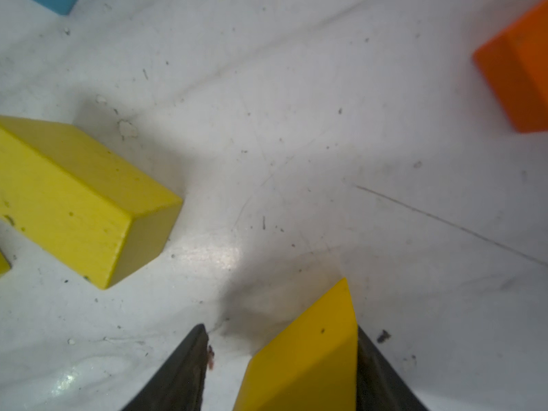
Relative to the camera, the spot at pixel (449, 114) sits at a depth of 7 cm.
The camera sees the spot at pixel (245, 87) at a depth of 8 cm.
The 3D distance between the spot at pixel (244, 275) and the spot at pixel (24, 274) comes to 12 cm.
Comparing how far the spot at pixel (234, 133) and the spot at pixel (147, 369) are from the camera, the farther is the spot at pixel (147, 369).
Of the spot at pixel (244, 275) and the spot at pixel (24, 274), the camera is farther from the spot at pixel (24, 274).
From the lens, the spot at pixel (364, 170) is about 8 cm away.
